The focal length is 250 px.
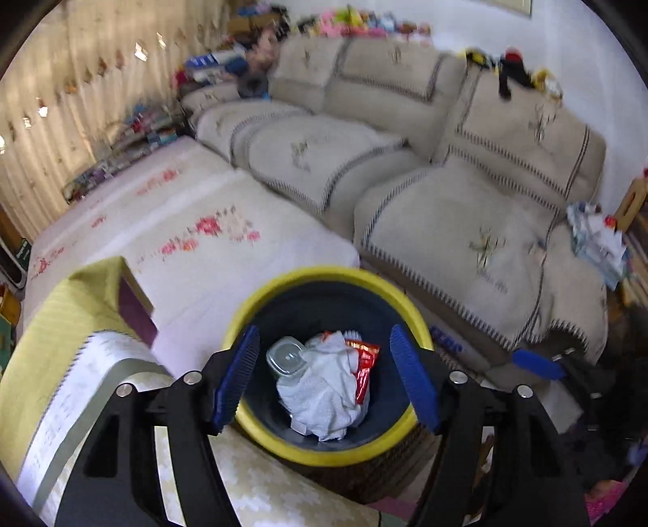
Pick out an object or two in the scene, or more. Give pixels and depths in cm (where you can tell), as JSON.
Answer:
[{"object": "clear plastic container", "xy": [286, 359]}, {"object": "yellow-green patterned cloth", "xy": [81, 365]}, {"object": "white floral mat", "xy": [195, 227], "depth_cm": 104.5}, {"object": "beige sofa", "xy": [466, 203], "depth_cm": 73.1}, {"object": "red snack wrapper", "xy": [365, 371], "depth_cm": 32.4}]

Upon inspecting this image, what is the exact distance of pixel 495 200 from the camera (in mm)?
764

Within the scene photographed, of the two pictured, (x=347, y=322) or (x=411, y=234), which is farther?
(x=411, y=234)

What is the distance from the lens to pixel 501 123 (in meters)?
0.714

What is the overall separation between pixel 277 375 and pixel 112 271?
1.005 ft

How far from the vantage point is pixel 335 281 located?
1.044 ft

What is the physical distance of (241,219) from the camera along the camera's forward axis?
42.45 inches

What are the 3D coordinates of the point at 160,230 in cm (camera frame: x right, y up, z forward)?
(-79.1, 17.9, 103.3)

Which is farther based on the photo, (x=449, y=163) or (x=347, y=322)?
(x=449, y=163)

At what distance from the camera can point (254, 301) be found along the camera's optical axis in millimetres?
281

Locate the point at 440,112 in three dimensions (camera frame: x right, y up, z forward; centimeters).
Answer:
(55.0, 71.7, 89.7)

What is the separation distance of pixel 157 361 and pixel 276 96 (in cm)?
187.6

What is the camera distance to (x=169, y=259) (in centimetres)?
92.4

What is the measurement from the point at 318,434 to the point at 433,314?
0.707 m

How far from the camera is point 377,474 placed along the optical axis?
606 mm

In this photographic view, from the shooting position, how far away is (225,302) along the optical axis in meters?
0.812

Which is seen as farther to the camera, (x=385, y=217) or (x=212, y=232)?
(x=212, y=232)

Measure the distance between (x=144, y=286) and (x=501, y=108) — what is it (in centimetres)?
167.9
